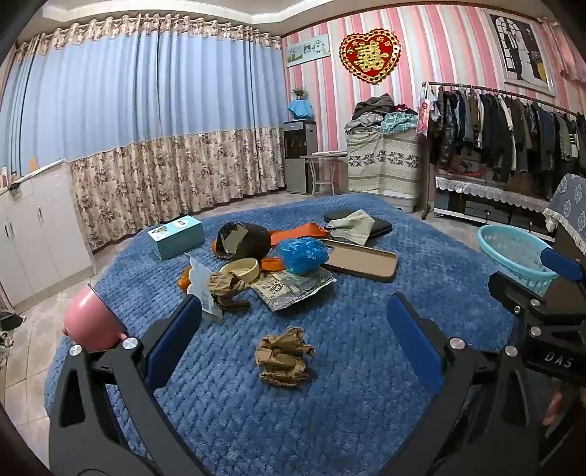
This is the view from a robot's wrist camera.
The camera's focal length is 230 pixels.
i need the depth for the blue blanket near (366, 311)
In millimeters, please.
About 250 mm from the camera.
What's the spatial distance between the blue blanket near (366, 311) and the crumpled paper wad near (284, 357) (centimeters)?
I get 12.1 cm.
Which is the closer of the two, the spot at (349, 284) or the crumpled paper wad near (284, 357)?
The crumpled paper wad near (284, 357) is nearer the lens.
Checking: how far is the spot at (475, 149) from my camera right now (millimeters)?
It's 1642 mm away.
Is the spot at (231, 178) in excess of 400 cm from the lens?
no
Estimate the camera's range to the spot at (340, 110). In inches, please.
105.3 in.
